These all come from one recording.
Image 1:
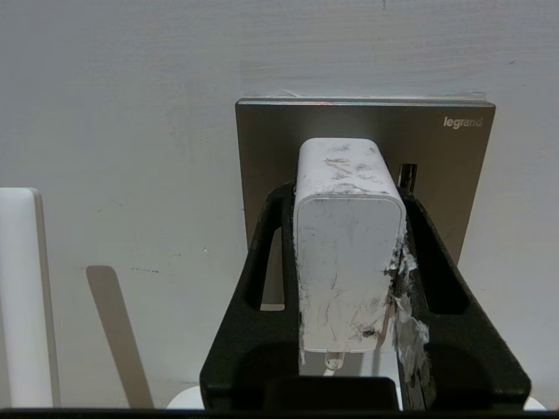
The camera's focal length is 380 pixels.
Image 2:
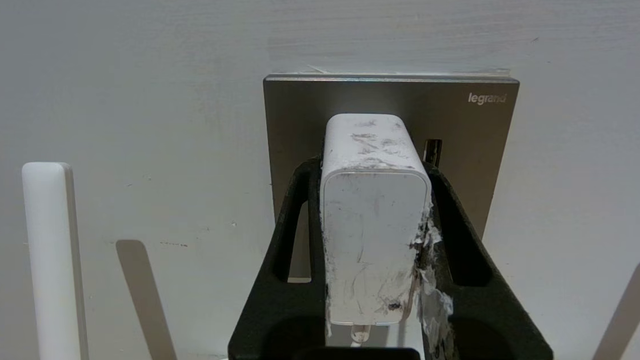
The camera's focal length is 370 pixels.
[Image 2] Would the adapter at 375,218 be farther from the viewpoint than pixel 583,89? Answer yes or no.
no
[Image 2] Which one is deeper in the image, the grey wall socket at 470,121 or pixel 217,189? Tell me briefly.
Pixel 217,189.
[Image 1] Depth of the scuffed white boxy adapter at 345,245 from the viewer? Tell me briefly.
10.1cm, roughly.
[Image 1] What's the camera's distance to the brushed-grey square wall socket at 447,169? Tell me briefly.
13.9cm or so.
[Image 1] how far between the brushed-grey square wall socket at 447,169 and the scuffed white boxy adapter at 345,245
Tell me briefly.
~6.4cm
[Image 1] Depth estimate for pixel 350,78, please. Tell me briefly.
Approximately 13.5cm.
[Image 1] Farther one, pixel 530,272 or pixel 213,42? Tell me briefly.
Pixel 530,272 is further.
